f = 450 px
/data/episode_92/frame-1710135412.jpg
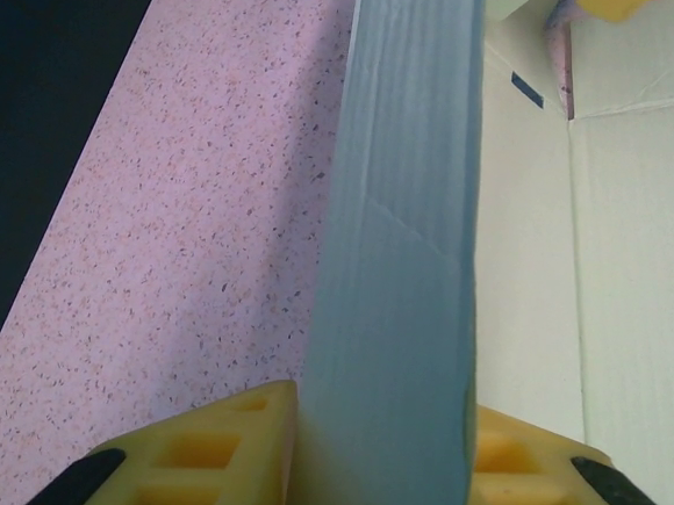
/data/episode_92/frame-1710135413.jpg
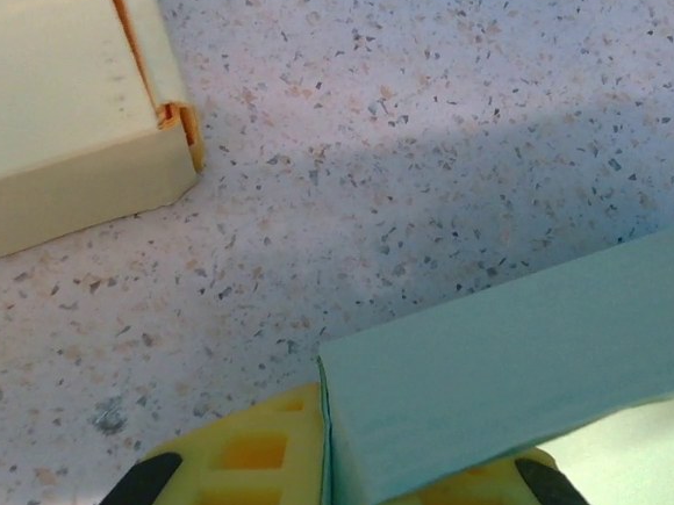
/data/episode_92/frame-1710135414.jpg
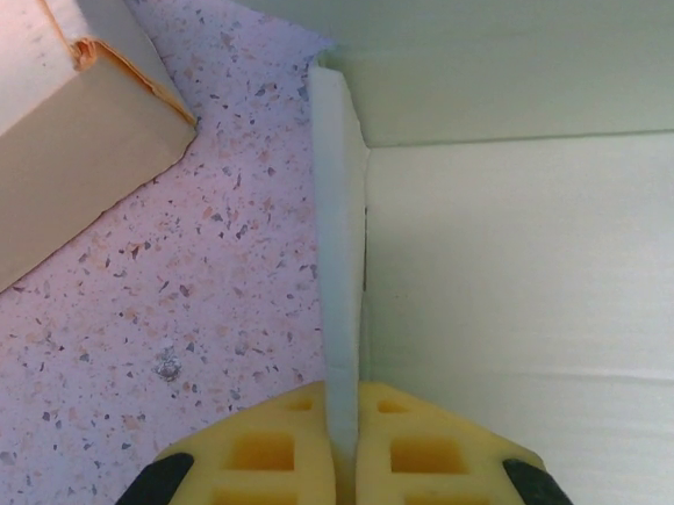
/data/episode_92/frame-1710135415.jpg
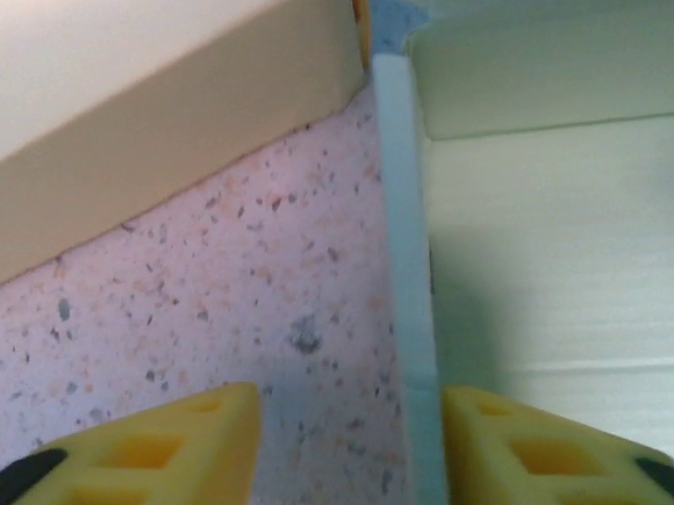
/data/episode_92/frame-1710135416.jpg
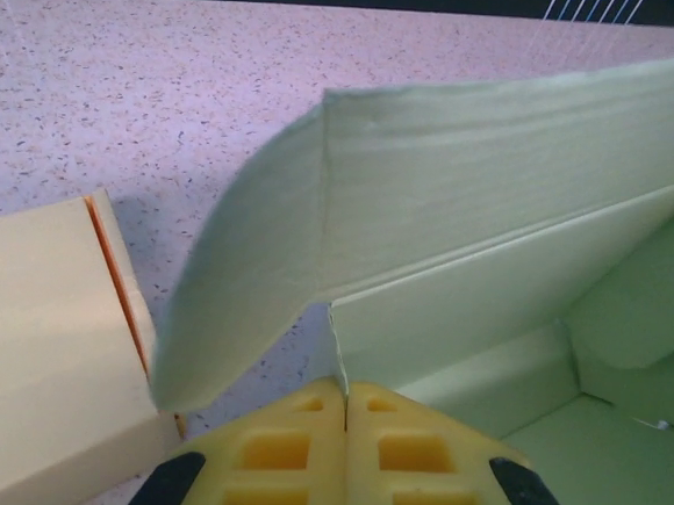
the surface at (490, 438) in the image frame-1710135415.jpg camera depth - 6.8 cm
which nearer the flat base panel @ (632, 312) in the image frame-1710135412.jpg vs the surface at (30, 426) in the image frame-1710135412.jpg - the flat base panel @ (632, 312) in the image frame-1710135412.jpg
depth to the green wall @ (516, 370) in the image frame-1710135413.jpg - 7.4 cm
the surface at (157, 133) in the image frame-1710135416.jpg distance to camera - 27.6 cm
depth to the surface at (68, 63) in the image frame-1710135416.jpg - 30.3 cm
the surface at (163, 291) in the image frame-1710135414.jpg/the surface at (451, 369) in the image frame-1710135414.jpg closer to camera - the surface at (451, 369) in the image frame-1710135414.jpg
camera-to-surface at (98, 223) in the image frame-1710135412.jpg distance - 29.1 cm
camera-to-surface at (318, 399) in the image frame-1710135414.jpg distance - 8.0 cm
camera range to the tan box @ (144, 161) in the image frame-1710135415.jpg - 9.4 cm
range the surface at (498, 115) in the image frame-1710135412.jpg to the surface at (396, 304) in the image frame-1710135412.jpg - 10.8 cm
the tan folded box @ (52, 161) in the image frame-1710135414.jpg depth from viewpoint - 9.9 cm
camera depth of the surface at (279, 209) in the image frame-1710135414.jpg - 11.7 cm
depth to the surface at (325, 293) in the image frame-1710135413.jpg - 12.5 cm
